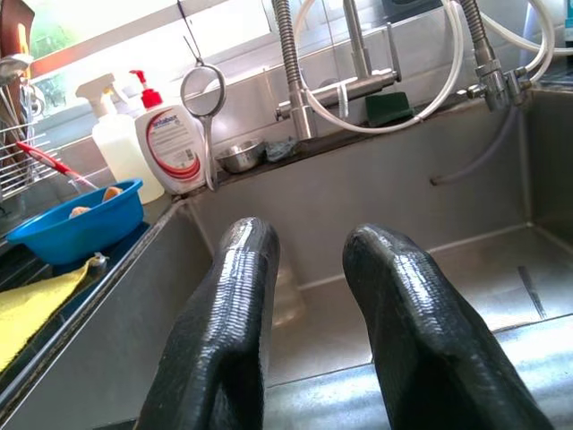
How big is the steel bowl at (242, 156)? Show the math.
Actual span ≈ 7.0 cm
Edges: (221, 165), (263, 148)
Span in the image = sqrt((263 - 221)^2 + (165 - 148)^2) = 45 px
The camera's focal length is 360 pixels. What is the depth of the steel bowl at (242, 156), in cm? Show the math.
Distance from the camera = focal length * actual span / span in the image = 360 * 7.0 / 45 = 56.0 cm
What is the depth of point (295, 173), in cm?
54.1
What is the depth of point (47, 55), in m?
0.566
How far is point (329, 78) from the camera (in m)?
0.536
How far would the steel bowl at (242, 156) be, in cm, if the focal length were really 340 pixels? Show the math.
Distance from the camera = focal length * actual span / span in the image = 340 * 7.0 / 45 = 52.9 cm
